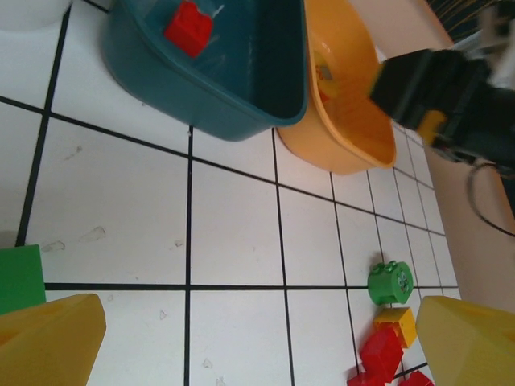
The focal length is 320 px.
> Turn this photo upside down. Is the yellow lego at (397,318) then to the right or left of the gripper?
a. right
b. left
b. left
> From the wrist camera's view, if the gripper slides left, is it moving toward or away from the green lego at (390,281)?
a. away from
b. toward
a. away from
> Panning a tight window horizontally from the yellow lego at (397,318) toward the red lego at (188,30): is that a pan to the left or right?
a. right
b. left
b. left
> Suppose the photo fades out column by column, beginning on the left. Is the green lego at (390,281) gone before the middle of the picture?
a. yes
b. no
b. no
